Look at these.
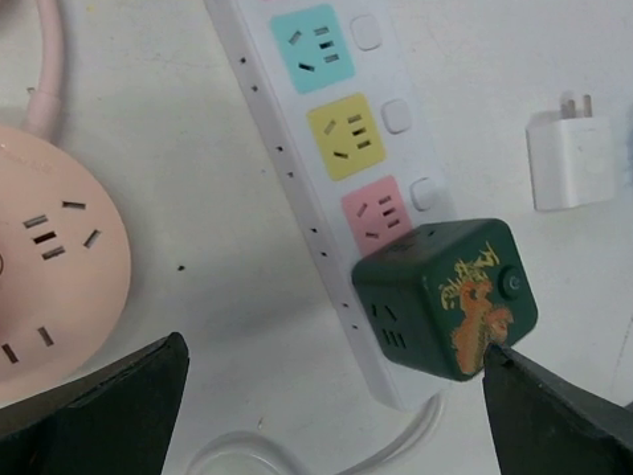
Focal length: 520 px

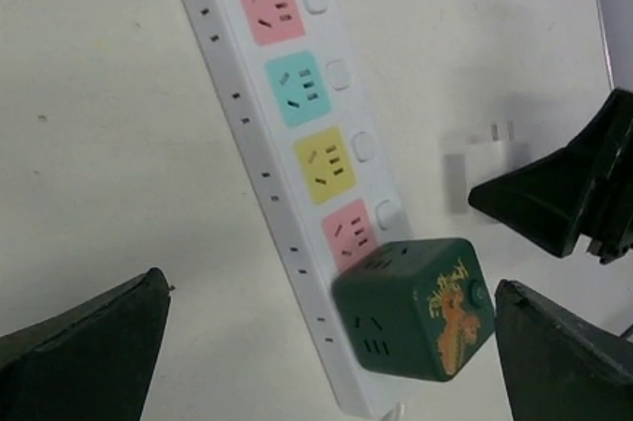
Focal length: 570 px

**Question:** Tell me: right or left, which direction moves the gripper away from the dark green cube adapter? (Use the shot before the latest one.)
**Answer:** Left.

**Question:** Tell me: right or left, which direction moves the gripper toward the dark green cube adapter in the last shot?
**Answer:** Right.

